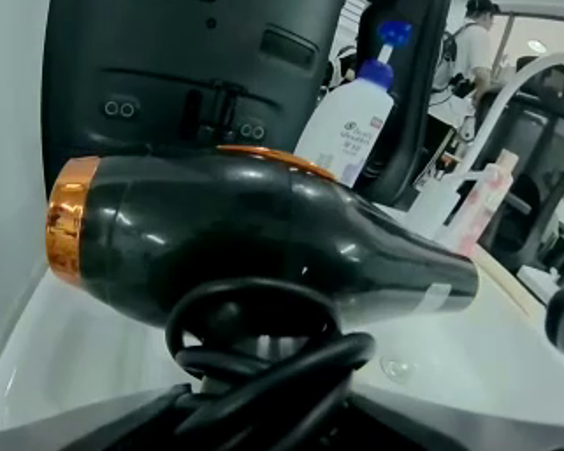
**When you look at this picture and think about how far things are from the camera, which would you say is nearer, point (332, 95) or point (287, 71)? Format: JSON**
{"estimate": "point (332, 95)"}

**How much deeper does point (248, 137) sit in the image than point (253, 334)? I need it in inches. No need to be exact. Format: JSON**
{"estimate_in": 16}

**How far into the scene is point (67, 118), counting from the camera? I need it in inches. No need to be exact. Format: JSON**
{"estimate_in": 13}

